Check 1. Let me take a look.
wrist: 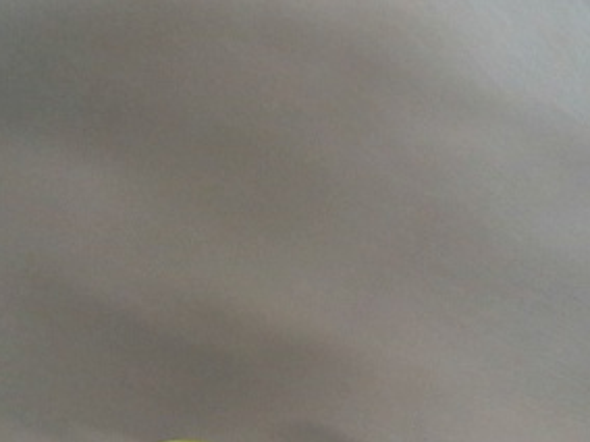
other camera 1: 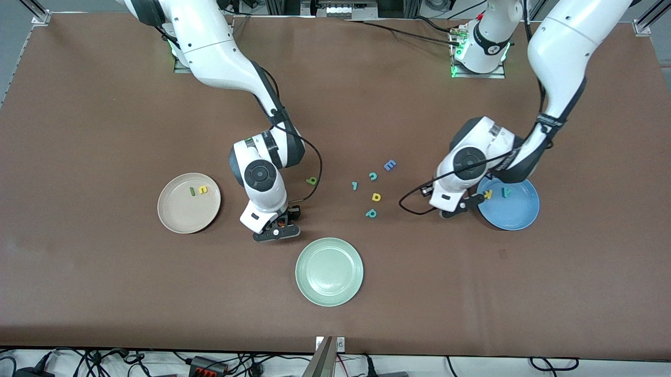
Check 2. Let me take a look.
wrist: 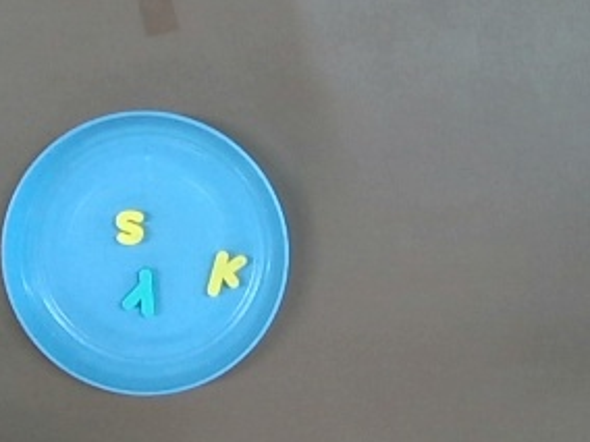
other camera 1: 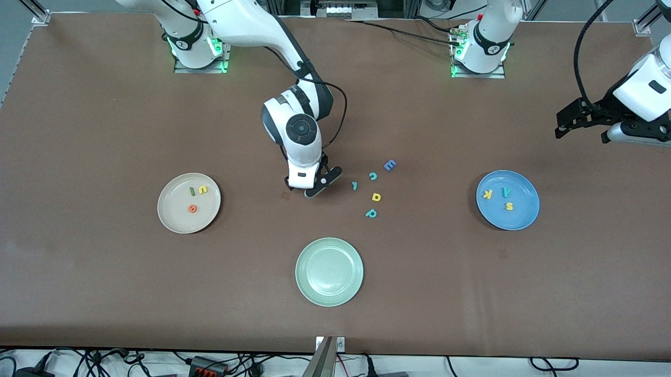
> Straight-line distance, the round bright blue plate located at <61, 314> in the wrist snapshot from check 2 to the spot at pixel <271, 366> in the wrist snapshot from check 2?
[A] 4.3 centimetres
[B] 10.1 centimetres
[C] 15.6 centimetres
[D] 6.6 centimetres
C
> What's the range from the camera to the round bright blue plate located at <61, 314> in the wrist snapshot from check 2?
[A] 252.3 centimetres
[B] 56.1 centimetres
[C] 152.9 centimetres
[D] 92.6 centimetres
B
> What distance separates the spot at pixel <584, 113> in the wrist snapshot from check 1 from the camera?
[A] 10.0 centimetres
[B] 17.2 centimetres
B
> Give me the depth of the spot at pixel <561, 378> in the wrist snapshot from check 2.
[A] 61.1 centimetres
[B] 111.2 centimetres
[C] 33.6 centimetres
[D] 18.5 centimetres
A
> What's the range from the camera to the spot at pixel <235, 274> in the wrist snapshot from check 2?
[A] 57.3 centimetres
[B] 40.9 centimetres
A
